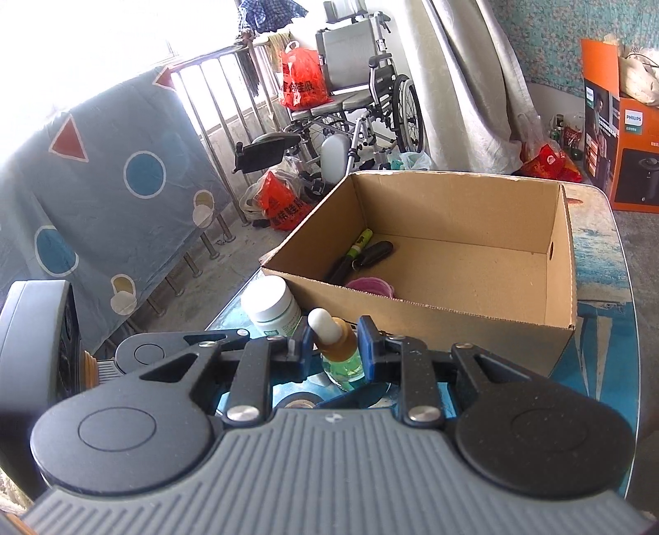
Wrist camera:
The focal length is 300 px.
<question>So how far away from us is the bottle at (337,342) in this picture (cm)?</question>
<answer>13.3 cm.</answer>
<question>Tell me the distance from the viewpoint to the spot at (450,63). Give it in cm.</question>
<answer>103.1 cm.</answer>
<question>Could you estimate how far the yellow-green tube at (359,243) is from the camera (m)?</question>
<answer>0.491 m.</answer>
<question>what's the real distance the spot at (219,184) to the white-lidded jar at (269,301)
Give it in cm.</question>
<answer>145.6 cm.</answer>
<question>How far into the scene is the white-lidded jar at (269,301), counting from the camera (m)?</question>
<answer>0.306 m.</answer>
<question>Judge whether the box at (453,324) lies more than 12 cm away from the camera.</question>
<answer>Yes.</answer>
